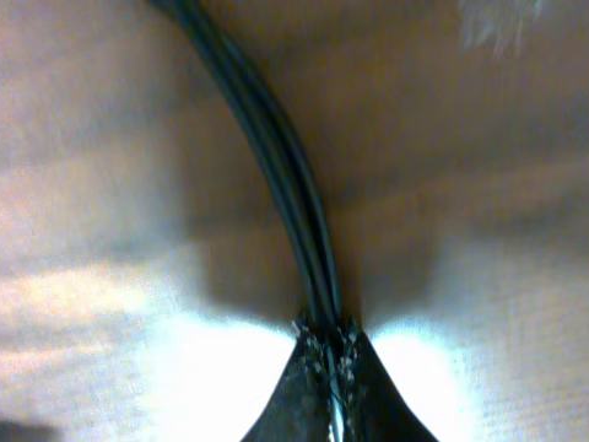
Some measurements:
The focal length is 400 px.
<question>What is the depth separation between the spot at pixel (248, 26) and the spot at pixel (107, 345), the farther of the two? Answer in a sentence.</question>
<answer>The offset in depth of the spot at pixel (107, 345) relative to the spot at pixel (248, 26) is 0.030 m.</answer>
<question>From where this photo was taken, how far away is the spot at pixel (351, 123)? Answer in a sentence.</question>
<answer>The estimated depth of the spot at pixel (351, 123) from the camera is 0.076 m.</answer>
<question>What depth would a depth sensor at the camera report for the spot at pixel (538, 203)? Answer in a sentence.</question>
<answer>The picture puts the spot at pixel (538, 203) at a depth of 0.078 m.</answer>
<question>How far into the scene is the spot at pixel (549, 307), counting from the camera? Answer in a sentence.</question>
<answer>The camera sees the spot at pixel (549, 307) at a depth of 0.087 m.</answer>
<question>Guess how far the spot at pixel (98, 254) is from the lens. Answer in a sentence.</question>
<answer>Along the camera's viewing axis, the spot at pixel (98, 254) is 0.092 m out.</answer>
<question>Distance of the spot at pixel (563, 279) from the lens? Answer in a sentence.</question>
<answer>From the lens, the spot at pixel (563, 279) is about 0.084 m away.</answer>
